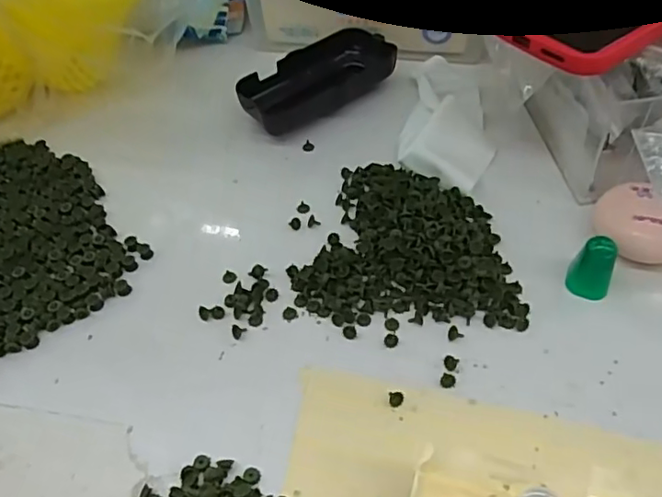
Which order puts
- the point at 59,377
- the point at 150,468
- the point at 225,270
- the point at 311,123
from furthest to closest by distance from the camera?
1. the point at 311,123
2. the point at 225,270
3. the point at 59,377
4. the point at 150,468

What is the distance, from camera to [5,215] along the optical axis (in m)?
0.347

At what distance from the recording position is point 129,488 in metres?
0.247

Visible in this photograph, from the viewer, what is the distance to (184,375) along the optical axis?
0.279m

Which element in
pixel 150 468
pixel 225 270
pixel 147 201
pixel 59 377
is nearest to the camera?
pixel 150 468

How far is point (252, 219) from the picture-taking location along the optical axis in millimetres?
340

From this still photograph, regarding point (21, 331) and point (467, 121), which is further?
point (467, 121)

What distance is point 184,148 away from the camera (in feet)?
1.283

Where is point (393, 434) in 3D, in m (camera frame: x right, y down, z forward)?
(0.027, 0.081, 0.255)

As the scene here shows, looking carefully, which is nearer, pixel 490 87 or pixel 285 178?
pixel 285 178

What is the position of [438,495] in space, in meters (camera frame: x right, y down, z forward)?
(0.038, 0.087, 0.206)

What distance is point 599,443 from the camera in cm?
24.6

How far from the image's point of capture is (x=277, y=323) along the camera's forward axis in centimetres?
29.6

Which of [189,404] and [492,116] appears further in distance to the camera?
[492,116]

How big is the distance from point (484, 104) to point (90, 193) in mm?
258

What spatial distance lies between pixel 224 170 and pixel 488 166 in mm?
164

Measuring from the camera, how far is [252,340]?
0.291 meters

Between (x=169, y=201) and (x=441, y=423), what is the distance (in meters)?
0.206

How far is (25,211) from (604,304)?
1.069 ft

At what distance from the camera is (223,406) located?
0.268 meters

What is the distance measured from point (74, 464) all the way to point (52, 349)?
64mm

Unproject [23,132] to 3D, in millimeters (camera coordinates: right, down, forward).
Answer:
(-206, -78, 394)

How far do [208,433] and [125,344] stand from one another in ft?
0.221
